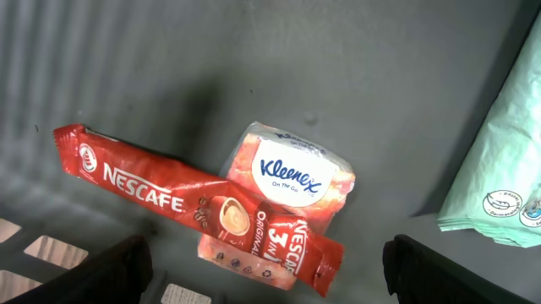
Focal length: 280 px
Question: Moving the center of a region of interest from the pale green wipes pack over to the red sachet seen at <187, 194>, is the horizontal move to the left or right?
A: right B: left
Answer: B

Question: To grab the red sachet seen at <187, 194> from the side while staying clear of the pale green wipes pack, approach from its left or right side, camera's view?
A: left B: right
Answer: A

